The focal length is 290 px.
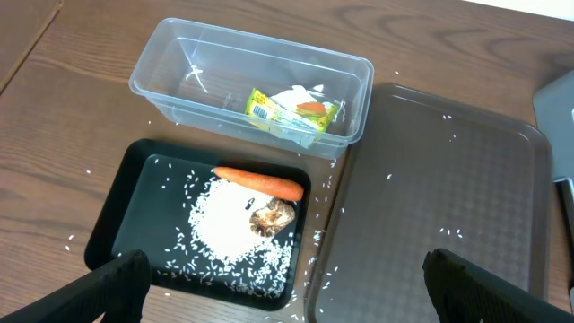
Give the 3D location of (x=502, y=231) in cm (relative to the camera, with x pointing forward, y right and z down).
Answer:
(41.8, 31.0, 10.1)

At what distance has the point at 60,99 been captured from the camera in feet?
1.600

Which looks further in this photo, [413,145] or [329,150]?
[413,145]

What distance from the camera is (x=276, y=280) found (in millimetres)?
393

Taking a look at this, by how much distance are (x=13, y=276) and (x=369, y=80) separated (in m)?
0.551

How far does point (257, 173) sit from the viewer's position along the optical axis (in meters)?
0.432

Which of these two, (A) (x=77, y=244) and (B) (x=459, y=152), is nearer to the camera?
(A) (x=77, y=244)

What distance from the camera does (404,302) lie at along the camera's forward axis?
1.268 ft

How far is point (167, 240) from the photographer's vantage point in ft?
1.342

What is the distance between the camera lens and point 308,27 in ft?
1.788

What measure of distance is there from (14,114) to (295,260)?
51.6cm

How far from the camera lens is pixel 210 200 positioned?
16.79 inches

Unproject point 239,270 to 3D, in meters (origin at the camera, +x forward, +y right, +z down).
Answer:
(0.397, -0.067, 0.149)

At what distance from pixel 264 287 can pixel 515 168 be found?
1.387 ft

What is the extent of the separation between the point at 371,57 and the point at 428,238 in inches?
12.59

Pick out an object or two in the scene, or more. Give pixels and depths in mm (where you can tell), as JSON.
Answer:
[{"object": "clear tub", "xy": [162, 66]}, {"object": "carrot", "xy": [261, 183], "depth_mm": 418}, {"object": "black tray", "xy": [121, 211], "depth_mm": 415}, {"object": "yellow-green wrapper", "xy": [270, 108], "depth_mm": 432}]

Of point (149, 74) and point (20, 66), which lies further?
point (20, 66)

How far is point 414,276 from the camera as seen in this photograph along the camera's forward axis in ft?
1.304
